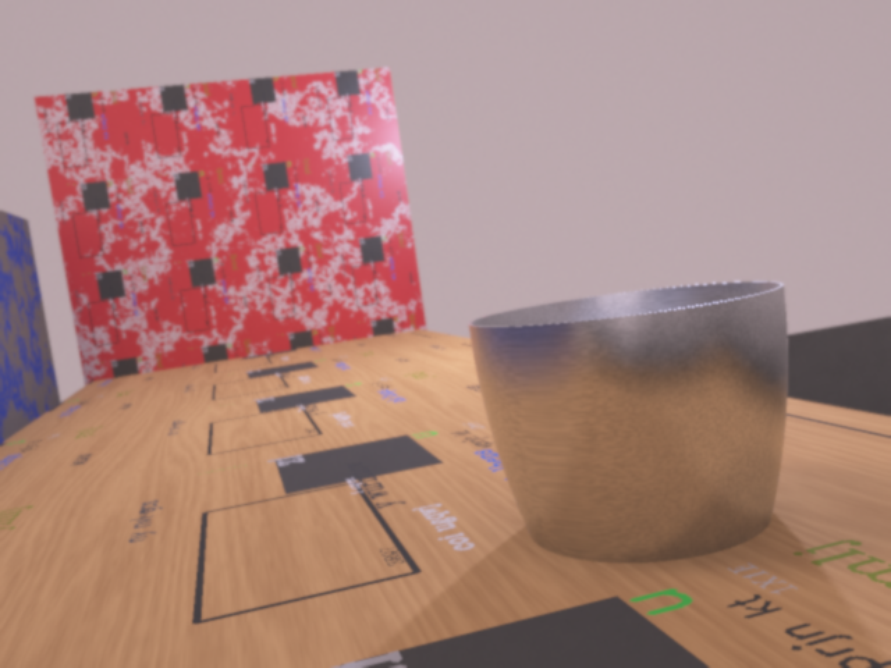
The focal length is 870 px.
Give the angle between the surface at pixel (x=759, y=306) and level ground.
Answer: 89 degrees
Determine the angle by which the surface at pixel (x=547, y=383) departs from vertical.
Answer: 3 degrees
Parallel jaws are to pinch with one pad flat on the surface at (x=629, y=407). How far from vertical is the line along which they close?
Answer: 84 degrees
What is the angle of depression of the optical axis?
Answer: 5 degrees
